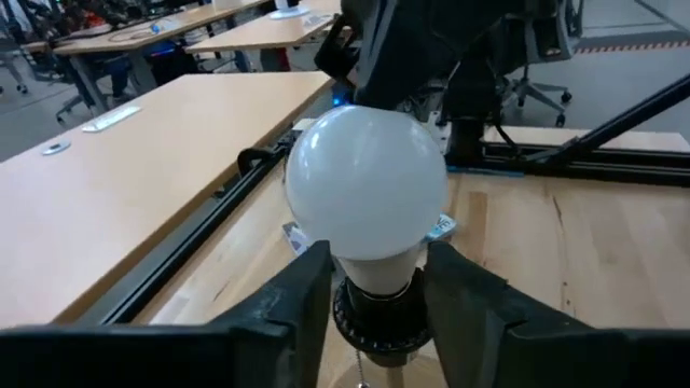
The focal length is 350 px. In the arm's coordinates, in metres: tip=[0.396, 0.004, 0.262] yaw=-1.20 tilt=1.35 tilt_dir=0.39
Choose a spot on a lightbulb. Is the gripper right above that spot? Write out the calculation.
Lightbulb: pixel (364, 176)
Where the gripper would land: (379, 257)
Gap right in the picture: about -0.001 m
Gap up in the picture: about 0.010 m
Picture right, in the arm's axes = (cos(yaw), sin(yaw)) = (cos(-1.20), sin(-1.20)) = (0.362, -0.932)
Picture up, in the arm's axes = (-sin(yaw), cos(yaw)) = (0.932, 0.362)
Move = gap right * picture right + gap up * picture up = -0.001 * (0.362, -0.932) + 0.010 * (0.932, 0.362) = (0.009, 0.005) m
Target = tip + move = (0.396, 0.004) + (0.009, 0.005) = (0.405, 0.009) m
Length of the move = sqrt(0.009^2 + 0.005^2) = 0.010 m
Lined up (within 0.02 m)? 0.010 < 0.02, so yes
